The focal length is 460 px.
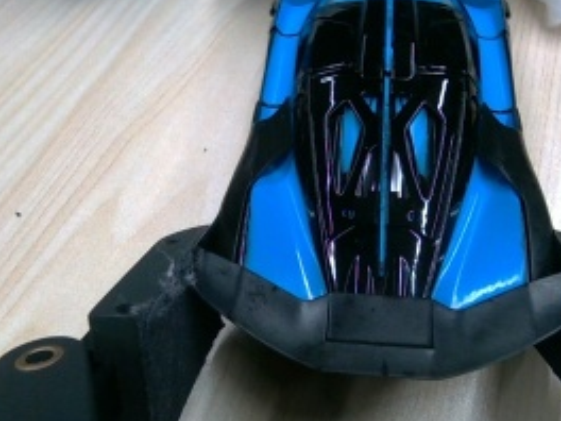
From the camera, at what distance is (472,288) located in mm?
69

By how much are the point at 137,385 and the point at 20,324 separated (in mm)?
68

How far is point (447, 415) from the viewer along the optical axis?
9.2 centimetres

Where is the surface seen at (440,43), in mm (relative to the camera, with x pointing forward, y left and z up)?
(91, -32, 34)

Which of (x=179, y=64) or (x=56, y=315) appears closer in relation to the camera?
(x=56, y=315)

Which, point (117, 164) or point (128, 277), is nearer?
point (128, 277)

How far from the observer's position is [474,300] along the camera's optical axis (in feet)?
0.223

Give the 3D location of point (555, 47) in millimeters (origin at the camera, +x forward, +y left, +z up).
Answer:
(140, -88, 52)

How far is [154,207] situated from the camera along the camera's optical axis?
0.433 ft

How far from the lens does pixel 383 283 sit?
0.236ft

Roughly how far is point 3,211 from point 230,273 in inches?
3.74

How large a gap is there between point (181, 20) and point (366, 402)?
0.476 ft

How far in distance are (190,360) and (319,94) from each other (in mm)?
55

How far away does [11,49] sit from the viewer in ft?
0.587

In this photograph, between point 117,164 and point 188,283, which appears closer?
point 188,283

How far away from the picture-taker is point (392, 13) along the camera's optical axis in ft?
0.308

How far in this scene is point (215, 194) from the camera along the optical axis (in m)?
0.131

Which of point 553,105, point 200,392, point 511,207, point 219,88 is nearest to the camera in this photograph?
point 511,207

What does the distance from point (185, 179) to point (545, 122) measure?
10.5 centimetres

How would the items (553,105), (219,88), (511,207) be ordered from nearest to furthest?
(511,207), (553,105), (219,88)

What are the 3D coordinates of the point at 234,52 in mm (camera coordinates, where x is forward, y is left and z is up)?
(161, 15, 54)

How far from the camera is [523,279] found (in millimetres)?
69
